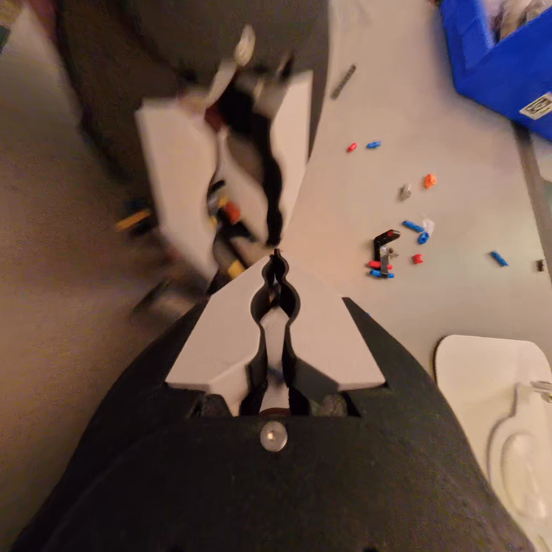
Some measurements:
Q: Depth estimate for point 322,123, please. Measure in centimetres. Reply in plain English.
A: The camera is separated from point 322,123 by 23.3 centimetres.
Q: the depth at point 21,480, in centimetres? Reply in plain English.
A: Point 21,480 sits 11.1 centimetres from the camera.
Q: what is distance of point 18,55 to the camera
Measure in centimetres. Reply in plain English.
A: Looking through the camera, point 18,55 is about 15.4 centimetres away.
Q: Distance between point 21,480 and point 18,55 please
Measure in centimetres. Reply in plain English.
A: The segment joining point 21,480 and point 18,55 has a length of 25.4 centimetres.
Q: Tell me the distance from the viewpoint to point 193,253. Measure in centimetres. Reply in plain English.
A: Seen from the camera, point 193,253 lies at a depth of 11.5 centimetres.
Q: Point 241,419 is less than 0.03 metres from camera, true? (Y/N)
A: N
